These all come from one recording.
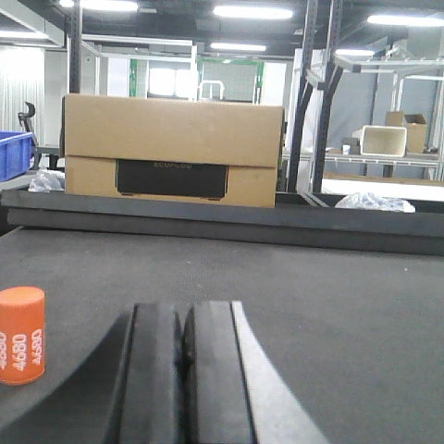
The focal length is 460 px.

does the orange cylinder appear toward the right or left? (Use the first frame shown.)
left
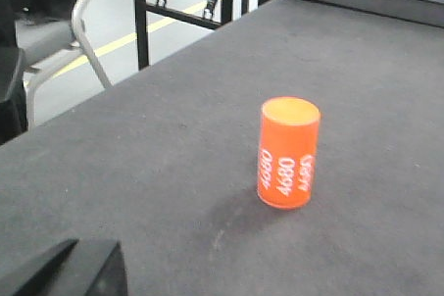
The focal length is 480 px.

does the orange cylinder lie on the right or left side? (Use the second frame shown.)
right
